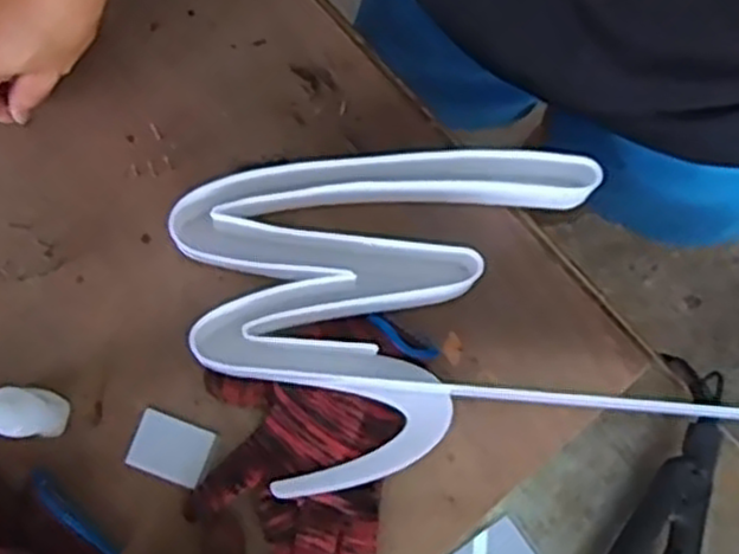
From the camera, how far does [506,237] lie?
60.8cm

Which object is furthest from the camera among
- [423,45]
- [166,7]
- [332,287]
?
[423,45]

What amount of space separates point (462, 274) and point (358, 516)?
0.17 metres

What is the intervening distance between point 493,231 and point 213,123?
0.21 meters

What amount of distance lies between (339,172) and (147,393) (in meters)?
0.20

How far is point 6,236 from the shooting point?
581mm

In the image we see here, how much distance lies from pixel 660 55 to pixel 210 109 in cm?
30.1

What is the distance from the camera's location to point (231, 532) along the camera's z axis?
1.803 ft

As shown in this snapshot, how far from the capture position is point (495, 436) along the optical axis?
0.59 metres

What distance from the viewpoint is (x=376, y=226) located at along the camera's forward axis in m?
0.61

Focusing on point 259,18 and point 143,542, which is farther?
point 259,18

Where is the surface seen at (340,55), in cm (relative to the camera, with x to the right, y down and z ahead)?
(-2.2, -16.1, 62.4)

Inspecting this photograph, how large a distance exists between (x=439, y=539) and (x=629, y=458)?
0.14 meters

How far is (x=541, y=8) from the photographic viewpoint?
0.51m

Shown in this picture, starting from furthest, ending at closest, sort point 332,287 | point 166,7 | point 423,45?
point 423,45, point 166,7, point 332,287

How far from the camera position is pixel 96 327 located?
1.925ft

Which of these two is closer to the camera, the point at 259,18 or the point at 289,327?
the point at 289,327

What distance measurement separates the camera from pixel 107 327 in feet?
1.93

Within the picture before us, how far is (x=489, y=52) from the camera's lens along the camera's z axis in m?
0.61

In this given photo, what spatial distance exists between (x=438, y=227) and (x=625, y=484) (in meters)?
0.22

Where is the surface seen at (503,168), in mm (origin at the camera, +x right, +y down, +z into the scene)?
(89, -72, 581)

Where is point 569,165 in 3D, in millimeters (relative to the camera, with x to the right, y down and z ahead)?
(131, -74, 579)
